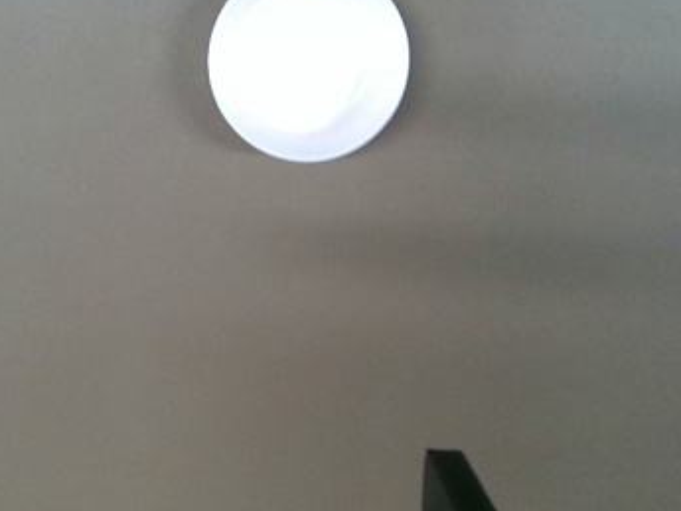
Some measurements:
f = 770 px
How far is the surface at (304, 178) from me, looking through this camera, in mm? 514 mm
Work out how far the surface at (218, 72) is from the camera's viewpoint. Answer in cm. 46.8 cm
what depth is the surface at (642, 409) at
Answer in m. 0.588 m
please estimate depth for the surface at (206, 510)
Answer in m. 0.582 m
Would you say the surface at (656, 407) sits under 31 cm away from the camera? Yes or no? no
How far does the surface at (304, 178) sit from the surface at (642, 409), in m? 0.299 m
